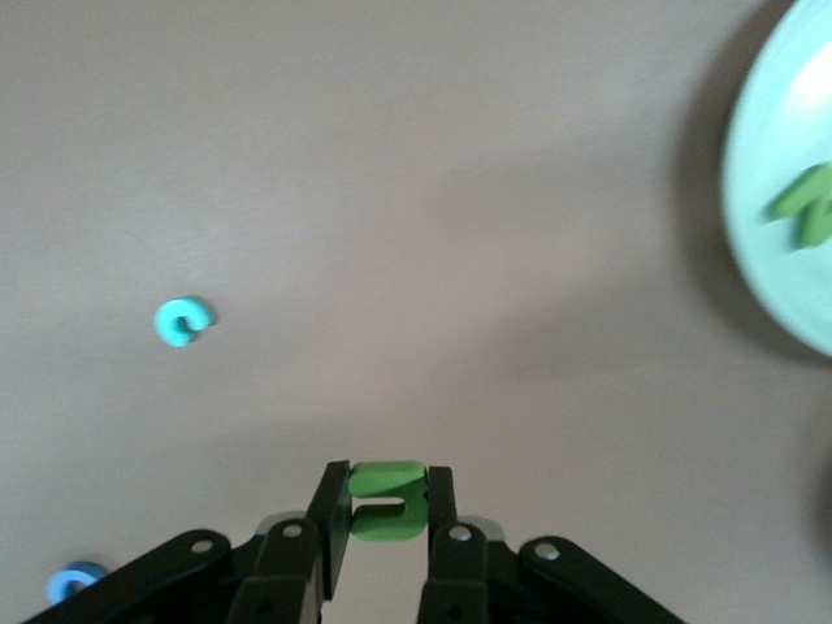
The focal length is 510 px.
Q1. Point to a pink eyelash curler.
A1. This image doesn't seem to have a pink eyelash curler in it.

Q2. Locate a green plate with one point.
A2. x=767, y=170

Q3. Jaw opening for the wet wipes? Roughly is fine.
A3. This photo doesn't show any wet wipes.

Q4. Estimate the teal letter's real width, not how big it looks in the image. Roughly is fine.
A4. 29 mm

